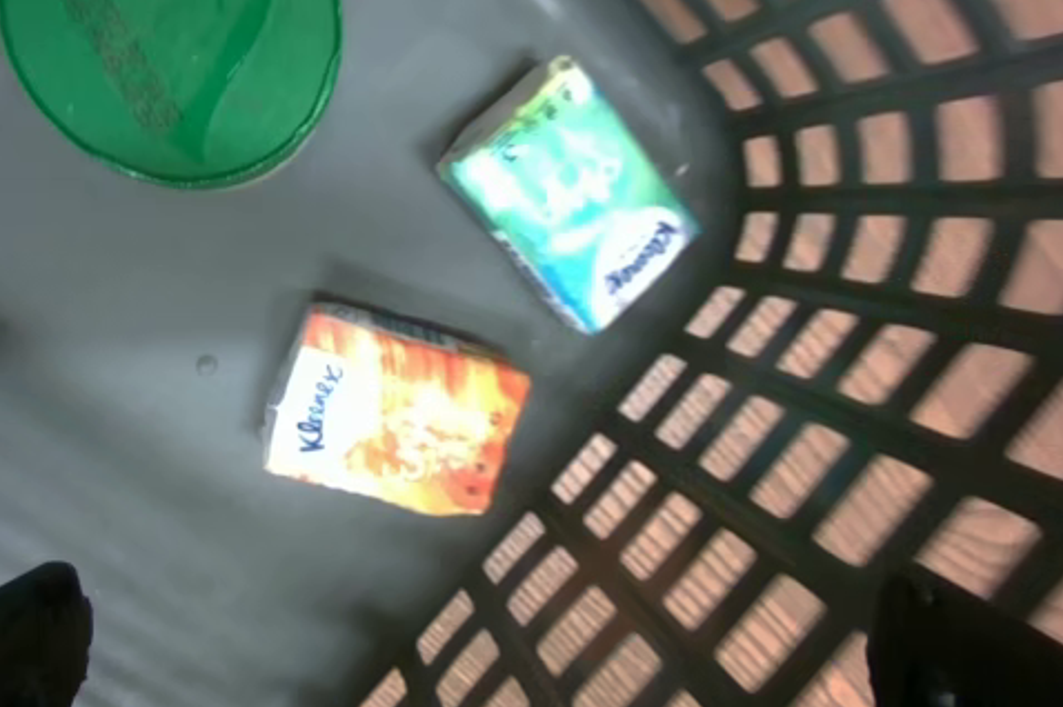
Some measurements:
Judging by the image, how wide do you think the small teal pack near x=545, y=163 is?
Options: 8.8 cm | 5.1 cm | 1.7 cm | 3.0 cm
5.1 cm
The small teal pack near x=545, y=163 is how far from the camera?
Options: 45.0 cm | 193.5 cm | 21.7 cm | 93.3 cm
21.7 cm
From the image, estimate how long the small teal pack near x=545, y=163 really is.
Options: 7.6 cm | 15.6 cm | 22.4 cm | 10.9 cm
7.6 cm
